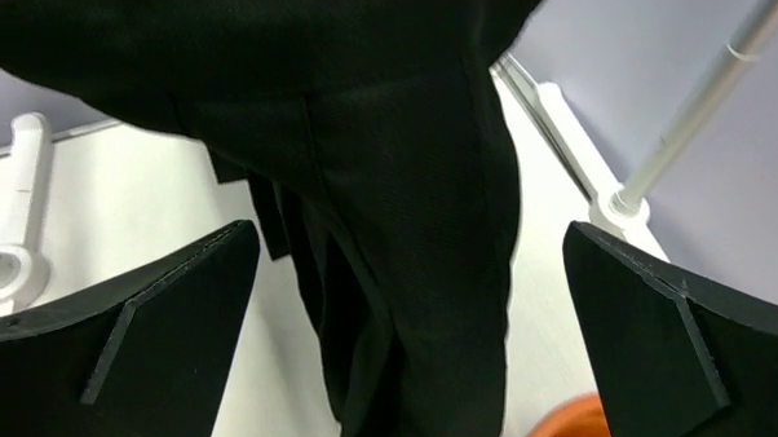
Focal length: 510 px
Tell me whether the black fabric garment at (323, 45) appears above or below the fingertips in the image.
Above.

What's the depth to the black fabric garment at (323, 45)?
10.0 cm.

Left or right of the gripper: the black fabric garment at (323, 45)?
Left.

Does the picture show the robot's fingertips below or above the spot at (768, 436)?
Above.

